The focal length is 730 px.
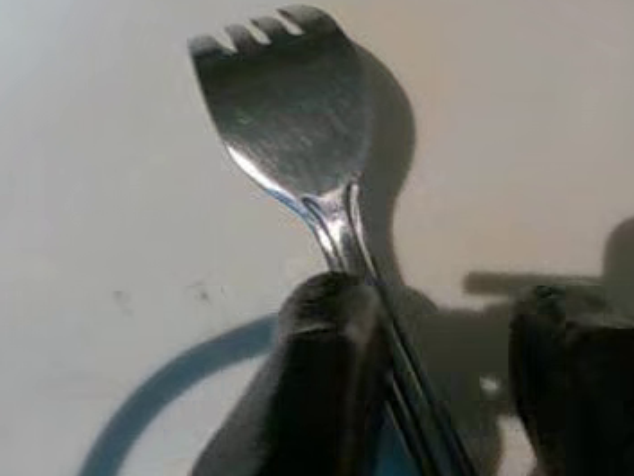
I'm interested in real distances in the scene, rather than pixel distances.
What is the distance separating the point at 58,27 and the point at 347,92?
67 mm

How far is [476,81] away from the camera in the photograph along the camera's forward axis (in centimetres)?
13.1

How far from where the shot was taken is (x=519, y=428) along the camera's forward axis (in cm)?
10.1

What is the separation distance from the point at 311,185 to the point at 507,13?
0.055 metres

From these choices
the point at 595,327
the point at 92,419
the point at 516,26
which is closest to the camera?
the point at 595,327

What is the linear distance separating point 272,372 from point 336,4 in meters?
0.087

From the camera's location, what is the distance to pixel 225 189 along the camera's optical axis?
12.6 centimetres

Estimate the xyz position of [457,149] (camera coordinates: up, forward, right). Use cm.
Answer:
(1.5, 12.3, 2.4)

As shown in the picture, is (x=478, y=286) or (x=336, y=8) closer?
(x=478, y=286)

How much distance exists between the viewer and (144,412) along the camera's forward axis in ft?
0.360

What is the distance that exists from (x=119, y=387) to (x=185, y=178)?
36 millimetres

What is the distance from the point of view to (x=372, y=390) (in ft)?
0.283

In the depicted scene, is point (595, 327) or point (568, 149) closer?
point (595, 327)

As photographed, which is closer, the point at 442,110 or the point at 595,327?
the point at 595,327

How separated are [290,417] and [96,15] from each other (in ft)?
0.372

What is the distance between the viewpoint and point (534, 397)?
0.309 ft

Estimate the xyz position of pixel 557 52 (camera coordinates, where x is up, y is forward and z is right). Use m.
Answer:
(0.035, 0.133, 0.045)

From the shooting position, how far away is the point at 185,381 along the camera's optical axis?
11.1 centimetres

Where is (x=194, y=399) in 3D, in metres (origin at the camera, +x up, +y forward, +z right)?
(-0.024, 0.109, -0.018)

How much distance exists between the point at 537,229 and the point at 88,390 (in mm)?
74

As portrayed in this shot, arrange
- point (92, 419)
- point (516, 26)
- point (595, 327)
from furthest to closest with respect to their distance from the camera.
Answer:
point (516, 26), point (92, 419), point (595, 327)

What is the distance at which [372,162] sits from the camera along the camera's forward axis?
0.414 ft

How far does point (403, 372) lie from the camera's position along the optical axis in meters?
0.109
